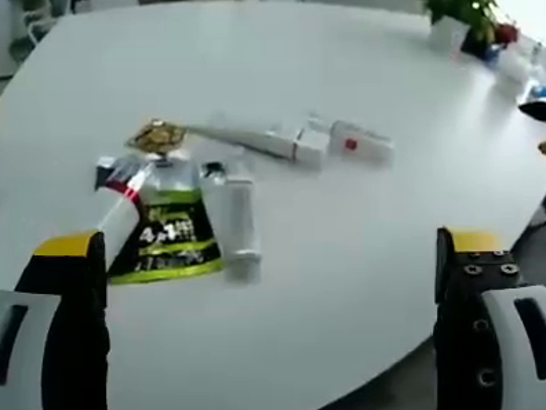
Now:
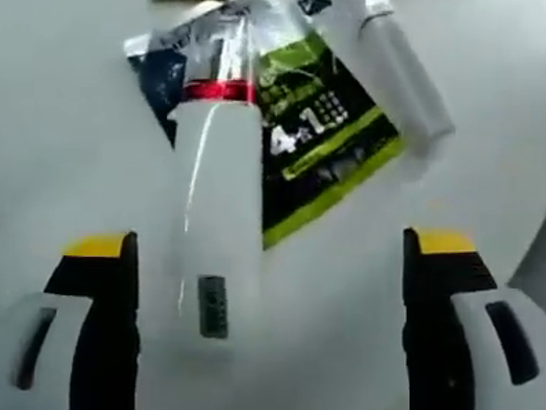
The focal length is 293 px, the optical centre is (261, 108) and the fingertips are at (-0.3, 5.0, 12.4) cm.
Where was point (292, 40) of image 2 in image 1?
[186, 188]
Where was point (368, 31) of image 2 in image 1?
[224, 190]
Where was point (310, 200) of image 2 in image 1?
[142, 271]
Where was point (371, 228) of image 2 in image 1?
[169, 305]
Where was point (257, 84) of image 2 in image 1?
[146, 200]
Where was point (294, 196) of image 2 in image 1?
[135, 265]
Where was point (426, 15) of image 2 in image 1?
[299, 193]
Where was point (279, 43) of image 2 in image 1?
[177, 187]
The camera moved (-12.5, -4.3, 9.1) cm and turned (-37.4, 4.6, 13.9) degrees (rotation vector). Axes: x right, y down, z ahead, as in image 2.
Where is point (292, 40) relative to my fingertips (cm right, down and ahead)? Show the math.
Match in image 1: (186, 188)
Lens distortion: small
With the camera's turn undone = (186, 188) rotated by (37.4, -4.6, -13.9) degrees = (156, 11)
Shift in x = 156 - 292 = -136 px
Pixels from centre = 156 - 261 = -105 px
Depth = (focal length * move right - pixels from centre * move ahead) / shift = (293 * (-12.5) - (-105) * 9.1) / (-136) = (-3662.5 - (-955.5)) / (-136) = -2707 / (-136) = 19.9 cm
Right of the camera = (x - centre x) * depth / focal length = (292 - 261) * 19.9 / 293 = 2.1 cm
Down from the camera = (y - centre y) * depth / focal length = (40 - 108) * 19.9 / 293 = -4.6 cm
From the fingertips = (right, down, depth) - fingertips = (2.1, -4.6, 19.9) - (-0.3, 5.0, 12.4) = (2.4, -9.6, 7.5) cm
Between the fingers? no
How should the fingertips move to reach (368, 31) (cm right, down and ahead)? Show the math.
Match in image 1: (224, 190)
Lens distortion: small
With the camera's turn undone = (224, 190) rotated by (37.4, -4.6, -13.9) degrees = (195, 3)
Shift in x = 195 - 368 = -173 px
Pixels from centre = 195 - 261 = -66 px
Depth = (focal length * move right - pixels from centre * move ahead) / shift = (293 * (-12.5) - (-66) * 9.1) / (-173) = (-3662.5 - (-600.6)) / (-173) = -3061.9 / (-173) = 17.7 cm
Right of the camera ≈ 7.0 cm
Down from the camera ≈ -5.1 cm
From the fingertips = (right, down, depth) - fingertips = (7.0, -5.1, 17.7) - (-0.3, 5.0, 12.4) = (7.3, -10.1, 5.3) cm
Between the fingers? no
